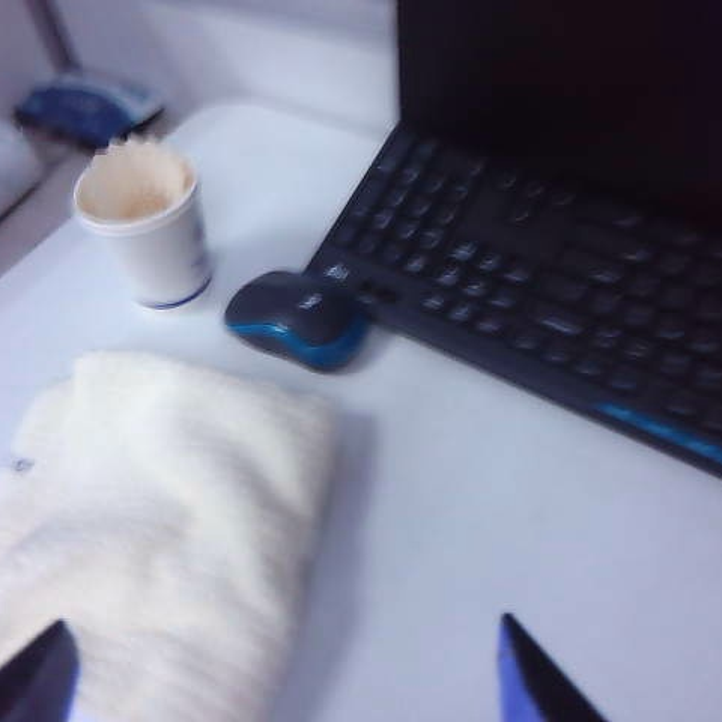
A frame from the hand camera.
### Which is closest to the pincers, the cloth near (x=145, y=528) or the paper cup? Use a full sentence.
If you compare the cloth and the paper cup, the one nearest the gripper jaws is the cloth.

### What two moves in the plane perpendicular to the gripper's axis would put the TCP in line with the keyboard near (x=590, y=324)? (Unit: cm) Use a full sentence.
The sideways and vertical offset from the gripper's axis to the keyboard near (x=590, y=324) is 13.9 cm to the right and 10.9 cm down.

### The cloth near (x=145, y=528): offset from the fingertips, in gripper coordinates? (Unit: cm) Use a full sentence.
The TCP reaches the cloth near (x=145, y=528) after a tool-frame translation of 9.5 cm to the left, 15.9 cm down and 17.3 cm forward.

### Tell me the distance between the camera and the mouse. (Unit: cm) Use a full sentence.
From the lens, the mouse is about 40.9 cm away.

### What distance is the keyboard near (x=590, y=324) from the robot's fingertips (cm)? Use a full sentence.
The separation between the fingertips and the keyboard measures 33.9 cm.

